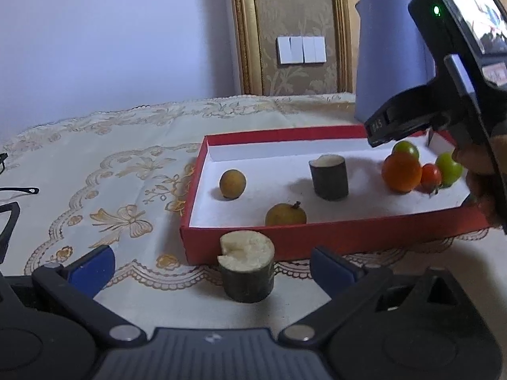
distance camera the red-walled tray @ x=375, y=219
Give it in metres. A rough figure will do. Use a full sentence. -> The range from the camera to the red-walled tray @ x=375, y=219 is 0.17 m.
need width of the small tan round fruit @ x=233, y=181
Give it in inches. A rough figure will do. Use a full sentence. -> To fit around the small tan round fruit @ x=233, y=181, the fingers should spread 1 in.
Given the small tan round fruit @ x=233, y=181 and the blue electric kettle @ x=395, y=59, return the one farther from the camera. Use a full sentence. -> Ranking the small tan round fruit @ x=233, y=181 and the blue electric kettle @ x=395, y=59 by depth, the farther comes out as the blue electric kettle.
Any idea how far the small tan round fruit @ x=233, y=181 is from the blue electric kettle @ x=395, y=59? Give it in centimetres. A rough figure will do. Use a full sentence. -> From the small tan round fruit @ x=233, y=181 to the blue electric kettle @ x=395, y=59 it is 33 cm.
